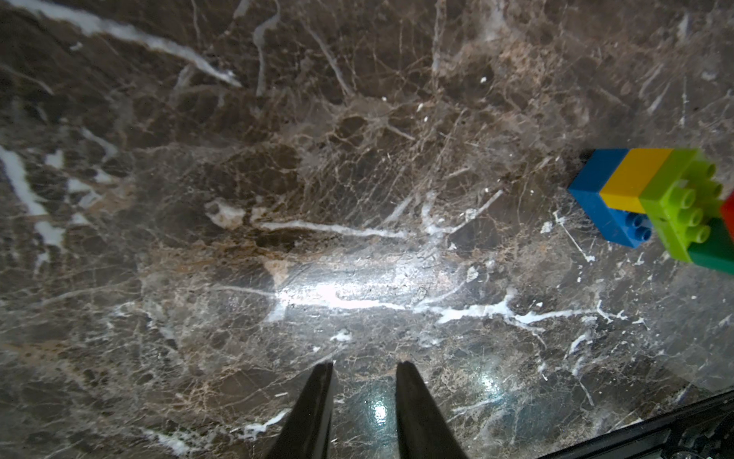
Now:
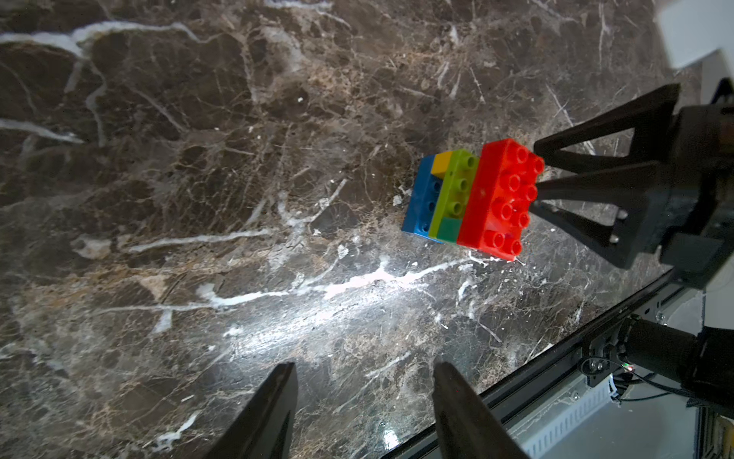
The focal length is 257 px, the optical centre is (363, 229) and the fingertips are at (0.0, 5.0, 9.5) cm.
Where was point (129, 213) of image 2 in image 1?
[269, 183]
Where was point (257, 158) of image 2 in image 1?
[416, 145]
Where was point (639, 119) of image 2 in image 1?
out of view
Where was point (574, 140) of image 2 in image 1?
out of view
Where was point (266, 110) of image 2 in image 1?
[443, 86]
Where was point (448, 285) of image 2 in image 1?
[564, 335]
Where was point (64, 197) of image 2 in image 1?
[209, 150]
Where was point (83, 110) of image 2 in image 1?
[248, 45]
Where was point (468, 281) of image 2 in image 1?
[585, 335]
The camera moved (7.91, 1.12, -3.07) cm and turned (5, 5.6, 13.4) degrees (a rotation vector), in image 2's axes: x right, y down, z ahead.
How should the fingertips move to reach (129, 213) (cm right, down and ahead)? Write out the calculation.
Match in image 1: (269, 183)
Lens distortion: small
Corrected for the turn = (269, 183) rotated by (-5, -5.6, -13.4) degrees = (235, 231)
Disparity in x = 235 - 129 = 106 px
Pixels from centre = 235 - 363 = -128 px
Depth = (focal length * move right - pixels from centre * move ahead) / disparity = (257 * 7.91 - (-128) * (-3.07)) / 106 = (2032.87 - 392.96) / 106 = 1639.91 / 106 = 15.5 cm
Right of the camera = (x - centre x) * depth / focal length = (129 - 363) * 15.5 / 257 = -14.1 cm
Down from the camera = (y - centre y) * depth / focal length = (213 - 229) * 15.5 / 257 = -1.0 cm
From the fingertips = (right, down, depth) - fingertips = (-14.1, -1.0, 15.5) - (0.0, 5.0, 9.5) = (-14.1, -6.0, 6.0) cm
Between the fingers? no
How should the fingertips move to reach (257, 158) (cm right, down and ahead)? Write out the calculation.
Match in image 1: (416, 145)
Lens distortion: small
Corrected for the turn = (416, 145) rotated by (-5, -5.6, -13.4) degrees = (372, 163)
Disparity in x = 372 - 257 = 115 px
Pixels from centre = 372 - 363 = 9 px
Depth = (focal length * move right - pixels from centre * move ahead) / disparity = (257 * 7.91 - 9 * (-3.07)) / 115 = (2032.87 - (-27.63)) / 115 = 2060.5 / 115 = 17.9 cm
Right of the camera ≈ -7.4 cm
Down from the camera ≈ -4.7 cm
From the fingertips = (right, down, depth) - fingertips = (-7.4, -4.7, 17.9) - (0.0, 5.0, 9.5) = (-7.4, -9.7, 8.4) cm
Between the fingers? no
